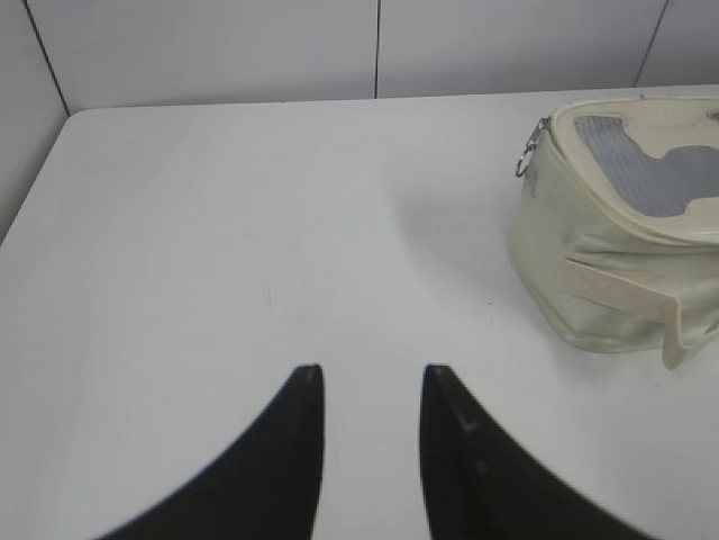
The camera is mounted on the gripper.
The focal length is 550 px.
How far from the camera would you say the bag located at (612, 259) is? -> 0.385m
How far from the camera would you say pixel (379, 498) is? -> 0.365m
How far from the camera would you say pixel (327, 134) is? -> 0.683m
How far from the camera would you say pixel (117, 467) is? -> 0.381m
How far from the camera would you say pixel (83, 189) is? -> 0.605m
